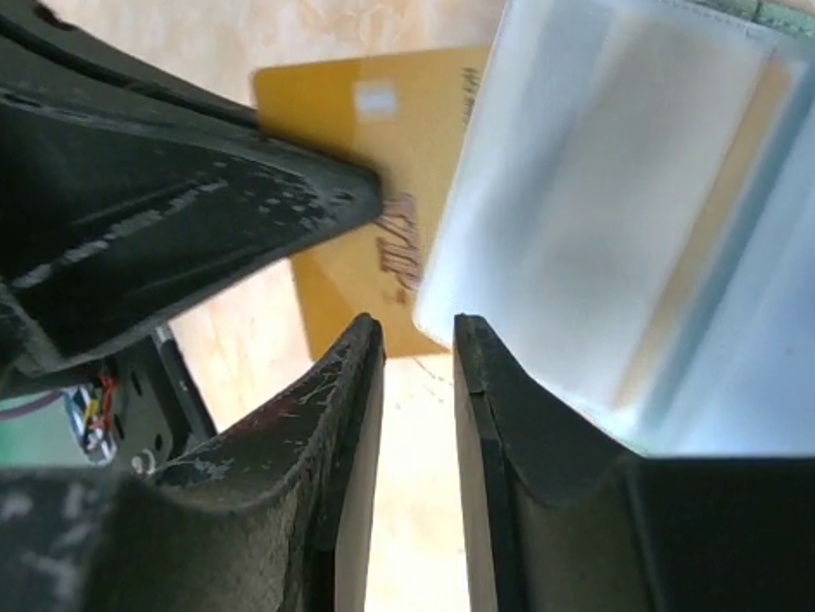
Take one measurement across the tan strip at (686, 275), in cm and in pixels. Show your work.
Actual size ≈ 7.8 cm
Endpoints: (630, 401), (783, 64)
Apparent size = sqrt((783 - 630)^2 + (401 - 64)^2) = 370 px
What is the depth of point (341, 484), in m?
0.093
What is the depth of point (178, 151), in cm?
15.7
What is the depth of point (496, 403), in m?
0.098
